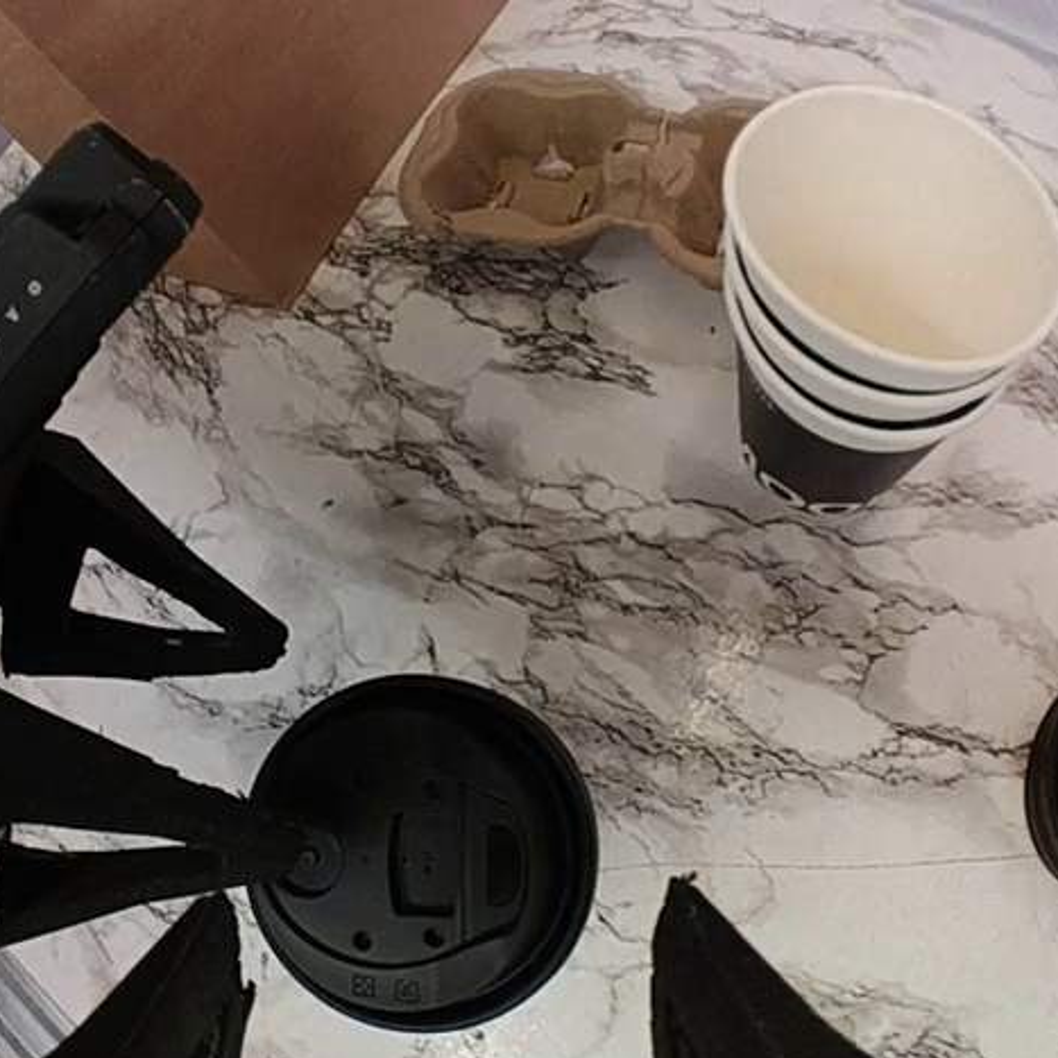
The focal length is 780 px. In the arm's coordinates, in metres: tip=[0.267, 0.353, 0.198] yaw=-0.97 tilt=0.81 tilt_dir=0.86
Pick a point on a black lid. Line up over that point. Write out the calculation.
Black lid: at (424, 850)
Spot straight below the gripper: (528, 876)
Offset right in the picture ≈ -0.023 m
Offset up in the picture ≈ 0.006 m
Picture right, in the arm's axes = (cos(yaw), sin(yaw)) = (cos(-0.97), sin(-0.97)) = (0.565, -0.825)
Picture up, in the arm's axes = (-sin(yaw), cos(yaw)) = (0.825, 0.565)
Move = offset right × picture right + offset up × picture up = -0.023 × (0.565, -0.825) + 0.006 × (0.825, 0.565) = (-0.008, 0.022) m
Goal = tip + move = (0.267, 0.353) + (-0.008, 0.022) = (0.259, 0.375) m
Length of the move = √((-0.008)² + 0.022²) = 0.023 m
Lined up already (within 0.02 m)? 0.023 ≥ 0.02, so no
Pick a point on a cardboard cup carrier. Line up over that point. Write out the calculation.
Cardboard cup carrier: at (572, 150)
Spot straight below the gripper: (528, 876)
Offset right in the picture ≈ 0.021 m
Offset up in the picture ≈ 0.302 m
Picture right, in the arm's axes = (cos(yaw), sin(yaw)) = (cos(-0.97), sin(-0.97)) = (0.565, -0.825)
Picture up, in the arm's axes = (-sin(yaw), cos(yaw)) = (0.825, 0.565)
Move = offset right × picture right + offset up × picture up = 0.021 × (0.565, -0.825) + 0.302 × (0.825, 0.565) = (0.261, 0.153) m
Goal = tip + move = (0.267, 0.353) + (0.261, 0.153) = (0.528, 0.506) m
Length of the move = √(0.261² + 0.153²) = 0.303 m
Lined up already (within 0.02 m)? 0.303 ≥ 0.02, so no
